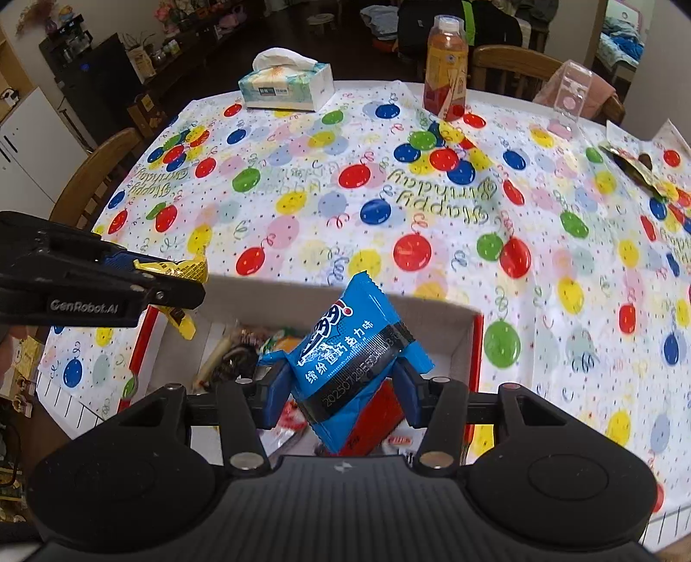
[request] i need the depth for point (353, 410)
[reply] About 13.5 centimetres.
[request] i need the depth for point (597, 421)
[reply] About 24.5 centimetres.
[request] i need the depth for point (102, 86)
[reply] About 141.1 centimetres.
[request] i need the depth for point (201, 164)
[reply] About 49.5 centimetres.
